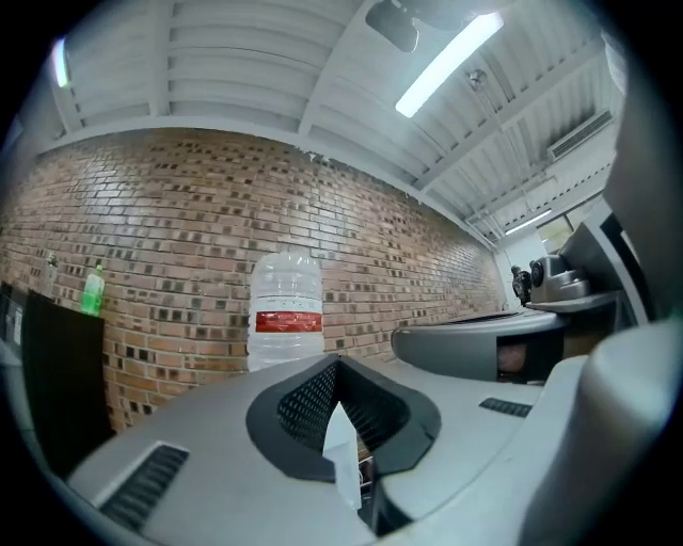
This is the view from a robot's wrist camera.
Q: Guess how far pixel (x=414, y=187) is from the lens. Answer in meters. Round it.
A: Roughly 1.99 meters.
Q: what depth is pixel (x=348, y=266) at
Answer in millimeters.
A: 986 millimeters or so.
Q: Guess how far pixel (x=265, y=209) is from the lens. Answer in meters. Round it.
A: About 0.82 meters.
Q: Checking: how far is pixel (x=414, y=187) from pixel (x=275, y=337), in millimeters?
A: roughly 2387 millimeters
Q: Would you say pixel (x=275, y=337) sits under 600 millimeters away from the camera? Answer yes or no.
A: Yes.
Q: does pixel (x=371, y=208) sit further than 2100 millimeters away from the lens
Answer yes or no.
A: No.
